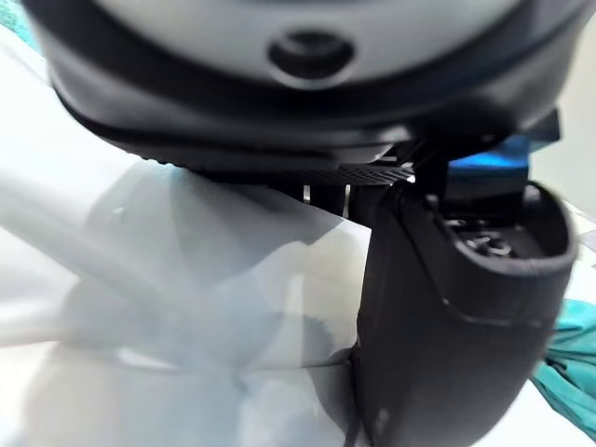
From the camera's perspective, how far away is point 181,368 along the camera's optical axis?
3.73 inches

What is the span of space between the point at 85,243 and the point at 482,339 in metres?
0.129

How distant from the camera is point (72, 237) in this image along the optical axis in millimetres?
106

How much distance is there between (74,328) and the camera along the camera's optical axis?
91 millimetres

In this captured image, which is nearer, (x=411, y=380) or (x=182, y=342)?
(x=411, y=380)

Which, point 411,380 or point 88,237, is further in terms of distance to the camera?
point 88,237

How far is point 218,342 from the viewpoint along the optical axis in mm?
101

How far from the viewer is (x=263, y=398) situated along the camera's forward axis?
10.4cm

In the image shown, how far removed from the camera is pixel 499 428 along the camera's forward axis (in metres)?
0.142

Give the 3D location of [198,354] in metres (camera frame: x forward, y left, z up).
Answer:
(0.098, 0.040, -0.041)

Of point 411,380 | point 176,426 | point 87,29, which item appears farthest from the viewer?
point 176,426

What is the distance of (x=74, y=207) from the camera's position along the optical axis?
113 mm

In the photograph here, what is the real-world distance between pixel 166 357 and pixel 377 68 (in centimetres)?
10.4

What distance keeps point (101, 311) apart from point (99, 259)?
0.78 inches

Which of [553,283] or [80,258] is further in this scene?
[80,258]

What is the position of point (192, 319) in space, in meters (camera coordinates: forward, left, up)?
(0.100, 0.043, -0.029)

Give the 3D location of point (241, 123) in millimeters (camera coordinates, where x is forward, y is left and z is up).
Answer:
(50, 13, 21)

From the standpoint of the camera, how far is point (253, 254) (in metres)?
0.117

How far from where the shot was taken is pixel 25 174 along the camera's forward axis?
4.55 inches

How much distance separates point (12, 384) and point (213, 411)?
0.061 metres

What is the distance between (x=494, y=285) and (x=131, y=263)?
114 millimetres

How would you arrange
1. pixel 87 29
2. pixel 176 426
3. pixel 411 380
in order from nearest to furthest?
pixel 87 29
pixel 411 380
pixel 176 426

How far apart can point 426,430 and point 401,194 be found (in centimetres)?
5.5
